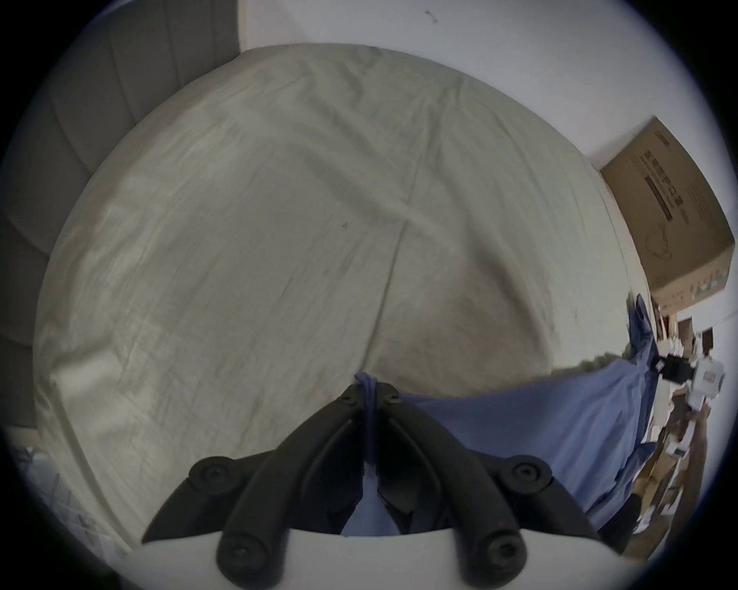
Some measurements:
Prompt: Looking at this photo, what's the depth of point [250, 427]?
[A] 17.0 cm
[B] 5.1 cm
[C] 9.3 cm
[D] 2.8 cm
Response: C

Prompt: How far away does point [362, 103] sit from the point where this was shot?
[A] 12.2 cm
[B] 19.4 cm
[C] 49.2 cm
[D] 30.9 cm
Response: B

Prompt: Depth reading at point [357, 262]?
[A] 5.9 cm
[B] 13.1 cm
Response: B

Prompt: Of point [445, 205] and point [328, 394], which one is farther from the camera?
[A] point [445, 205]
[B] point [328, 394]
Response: A

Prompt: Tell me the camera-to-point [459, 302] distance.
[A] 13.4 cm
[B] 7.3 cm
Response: A

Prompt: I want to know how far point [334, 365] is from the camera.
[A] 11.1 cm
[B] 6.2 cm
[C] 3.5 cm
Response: A

